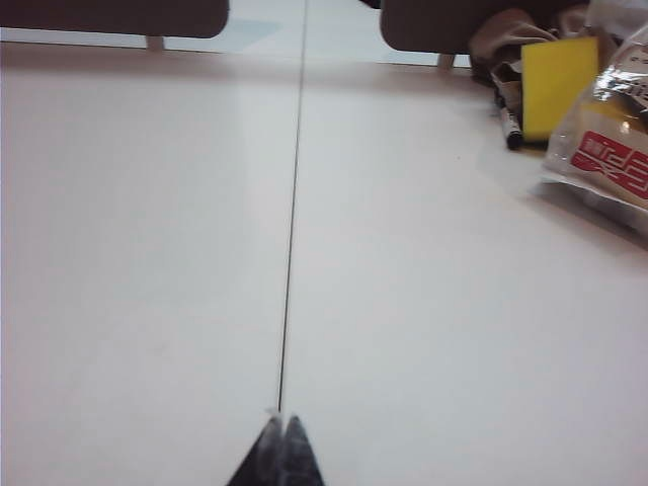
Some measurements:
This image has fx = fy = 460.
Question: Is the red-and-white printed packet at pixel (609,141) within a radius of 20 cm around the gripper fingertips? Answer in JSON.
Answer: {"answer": false}

